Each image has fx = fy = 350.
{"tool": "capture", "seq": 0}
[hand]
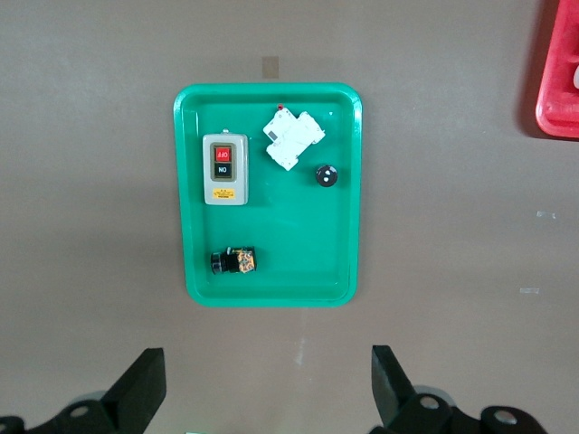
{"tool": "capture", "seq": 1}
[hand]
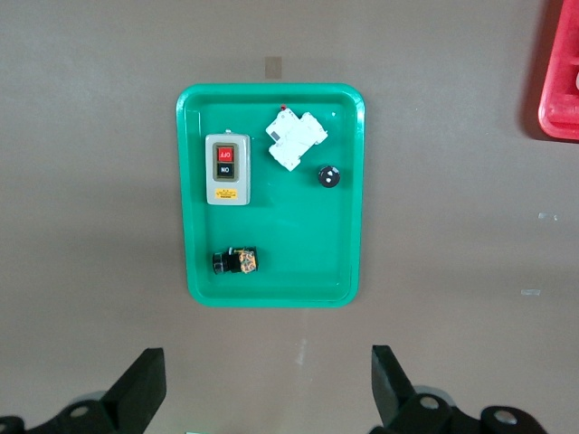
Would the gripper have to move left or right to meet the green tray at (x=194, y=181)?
left

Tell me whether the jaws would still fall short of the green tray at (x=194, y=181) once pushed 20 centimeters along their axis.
yes

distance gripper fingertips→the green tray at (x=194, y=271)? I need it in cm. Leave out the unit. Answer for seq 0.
39.4

